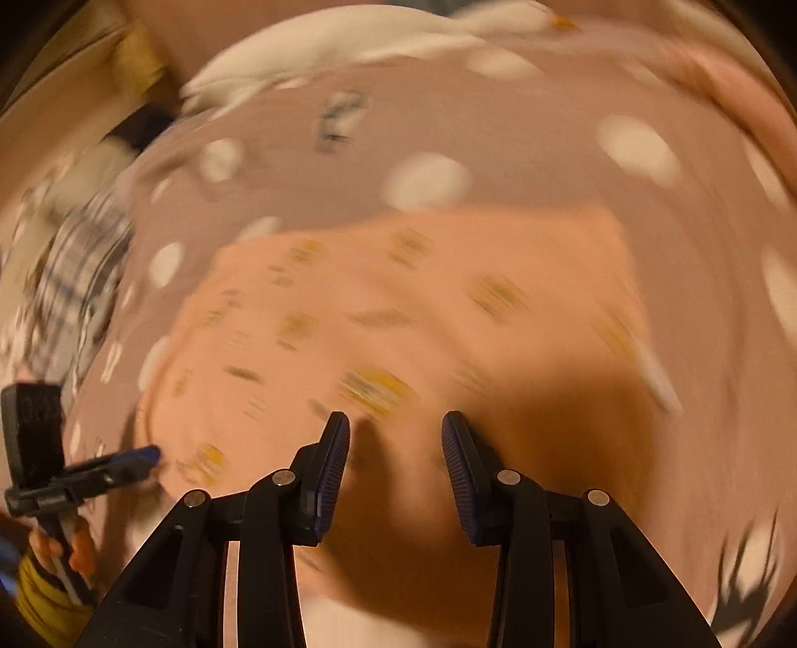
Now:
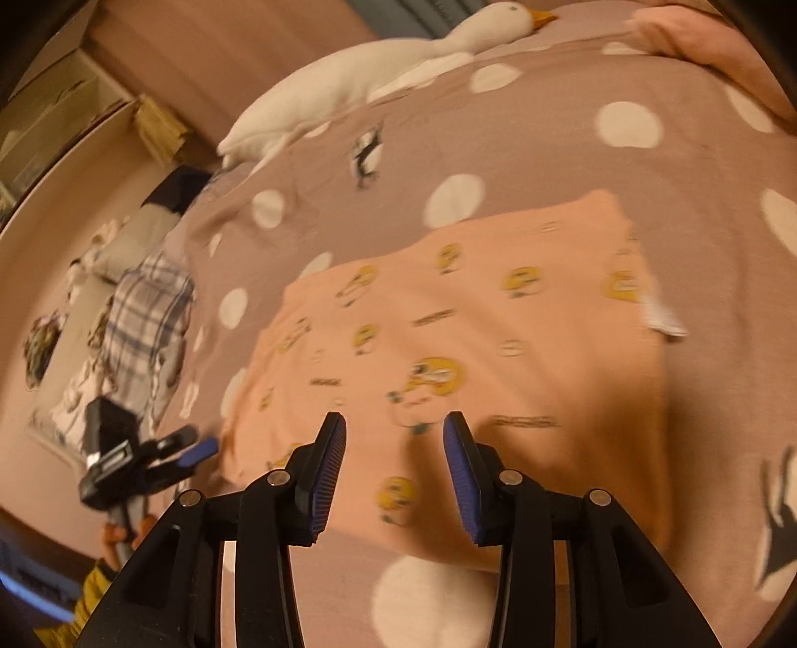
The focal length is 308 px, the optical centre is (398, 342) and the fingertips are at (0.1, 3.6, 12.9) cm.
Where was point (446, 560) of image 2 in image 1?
[373, 606]
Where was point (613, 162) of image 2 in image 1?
[616, 181]
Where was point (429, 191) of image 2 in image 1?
[399, 167]
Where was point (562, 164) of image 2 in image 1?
[558, 170]
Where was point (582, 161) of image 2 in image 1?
[582, 173]
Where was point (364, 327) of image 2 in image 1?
[298, 310]
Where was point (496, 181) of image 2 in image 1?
[479, 172]
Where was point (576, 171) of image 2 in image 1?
[573, 181]
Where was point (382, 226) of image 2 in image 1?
[339, 196]
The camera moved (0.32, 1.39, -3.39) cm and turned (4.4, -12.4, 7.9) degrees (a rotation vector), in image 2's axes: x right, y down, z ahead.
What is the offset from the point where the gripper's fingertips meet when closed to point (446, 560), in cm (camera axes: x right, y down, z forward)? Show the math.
Same point in image 1: (373, 606)
Lens distortion: too large to triangulate
Depth ≈ 12.6 cm
Right of the camera ≈ 2.4 cm
Down from the camera ≈ 11.0 cm
From the fingertips = (right, down, depth) - fingertips = (2.4, 11.0, 12.6) - (0.1, 3.6, 12.9) = (2.3, 7.4, -0.3) cm
Is that point where the fingertips would close? no
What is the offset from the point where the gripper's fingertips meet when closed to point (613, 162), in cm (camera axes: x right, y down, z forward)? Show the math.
Same point in image 1: (616, 181)
Lens distortion: too large to triangulate
Depth ≈ 17.1 cm
Right of the camera ≈ 17.4 cm
Down from the camera ≈ -14.5 cm
From the fingertips = (right, down, depth) - fingertips = (17.4, -14.5, 17.1) - (0.1, 3.6, 12.9) = (17.3, -18.1, 4.2) cm
Is that point where the fingertips would close? no
